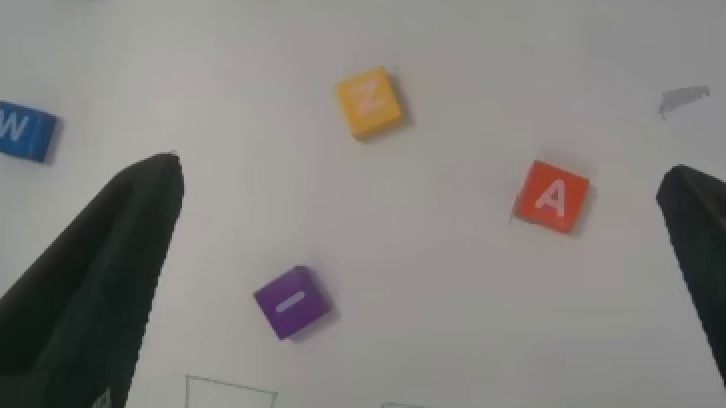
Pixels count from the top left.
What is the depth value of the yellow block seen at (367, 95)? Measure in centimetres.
roughly 35.1 cm
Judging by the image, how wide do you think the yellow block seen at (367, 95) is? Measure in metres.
roughly 0.029 m
